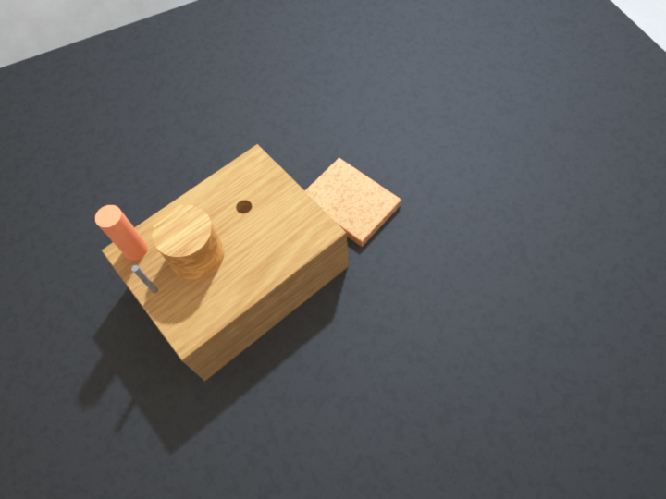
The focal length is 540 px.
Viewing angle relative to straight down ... 27°
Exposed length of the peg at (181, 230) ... 0.040m
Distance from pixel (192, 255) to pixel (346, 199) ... 0.172m
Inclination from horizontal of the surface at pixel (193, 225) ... 0°
